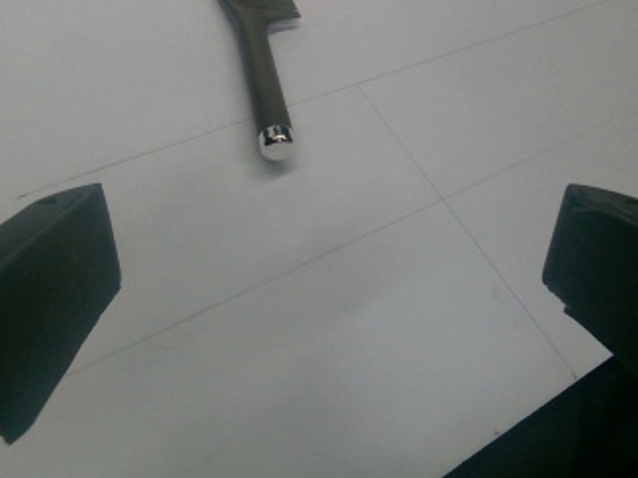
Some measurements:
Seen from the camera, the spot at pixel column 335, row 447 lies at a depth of 6.9 inches.
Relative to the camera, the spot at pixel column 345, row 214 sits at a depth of 8.8 inches.
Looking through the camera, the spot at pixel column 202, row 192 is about 8.6 inches away.
